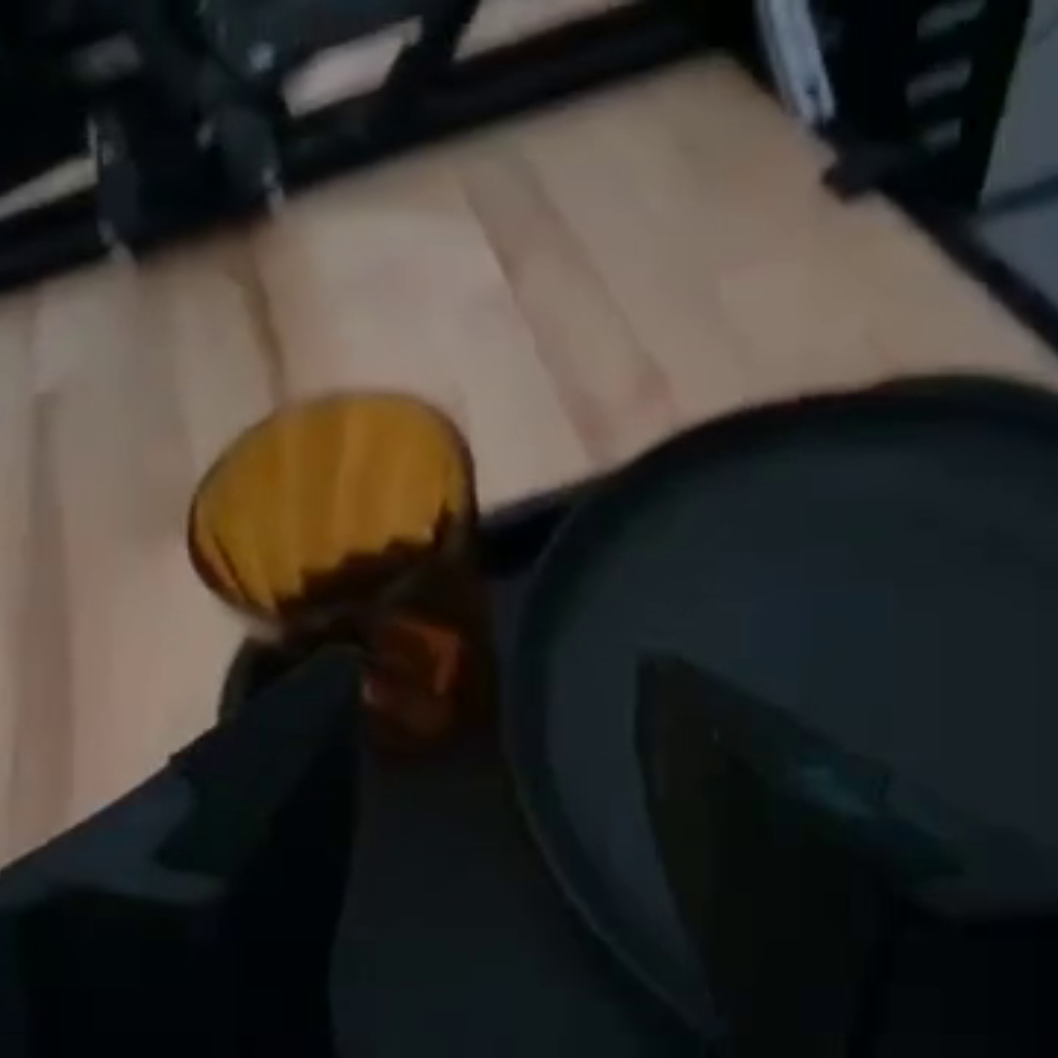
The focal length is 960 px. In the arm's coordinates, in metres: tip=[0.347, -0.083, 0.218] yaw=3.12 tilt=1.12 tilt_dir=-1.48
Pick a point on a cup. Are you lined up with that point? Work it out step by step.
Cup: at (336, 530)
Where the gripper would land if it went straight down: below the image
Offset right in the image ≈ -0.075 m
Offset up in the image ≈ 0.165 m
Image right, in the arm's axes = (cos(yaw), sin(yaw)) = (cos(3.12), sin(3.12)) = (-1.000, 0.022)
Image up, in the arm's axes = (-sin(yaw), cos(yaw)) = (-0.022, -1.000)
Move = offset right × image right + offset up × image up = -0.075 × (-1.000, 0.022) + 0.165 × (-0.022, -1.000) = (0.071, -0.167) m
New position = tip + move = (0.347, -0.083) + (0.071, -0.167) = (0.418, -0.250) m
Distance to move = √(0.071² + (-0.167)²) = 0.181 m
Lined up (within 0.02 m)? 0.181 ≥ 0.02, so no
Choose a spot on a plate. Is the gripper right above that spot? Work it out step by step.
Plate: at (921, 648)
Where the gripper would land if it went straight down: below the image
Offset right in the image ≈ 0.114 m
Offset up in the image ≈ 0.136 m
Image right, in the arm's axes = (cos(yaw), sin(yaw)) = (cos(3.12), sin(3.12)) = (-1.000, 0.022)
Image up, in the arm's axes = (-sin(yaw), cos(yaw)) = (-0.022, -1.000)
Move = offset right × image right + offset up × image up = 0.114 × (-1.000, 0.022) + 0.136 × (-0.022, -1.000) = (-0.117, -0.133) m
New position = tip + move = (0.347, -0.083) + (-0.117, -0.133) = (0.230, -0.216) m
Distance to move = √((-0.117)² + (-0.133)²) = 0.177 m
Lined up (within 0.02 m)? 0.177 ≥ 0.02, so no
